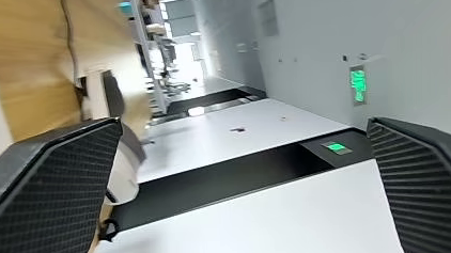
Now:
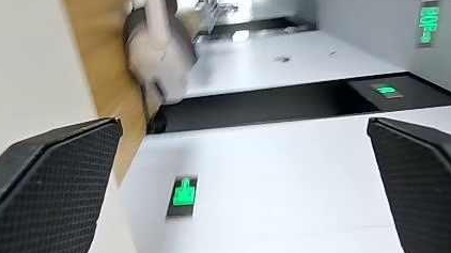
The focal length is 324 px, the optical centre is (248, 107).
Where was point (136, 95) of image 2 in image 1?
hidden
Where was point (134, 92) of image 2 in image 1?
hidden
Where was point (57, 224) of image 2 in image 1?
on the gripper
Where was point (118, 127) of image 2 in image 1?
on the gripper
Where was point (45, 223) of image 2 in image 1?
on the gripper
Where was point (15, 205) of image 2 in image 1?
on the gripper
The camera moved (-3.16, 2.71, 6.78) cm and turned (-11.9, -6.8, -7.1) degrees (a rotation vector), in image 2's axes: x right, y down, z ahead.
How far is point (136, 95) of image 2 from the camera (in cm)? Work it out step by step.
In image 1: hidden, so can't triangulate
Estimated depth: about 53.8 cm
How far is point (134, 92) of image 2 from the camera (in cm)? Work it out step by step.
In image 1: hidden, so can't triangulate
Estimated depth: about 53.4 cm
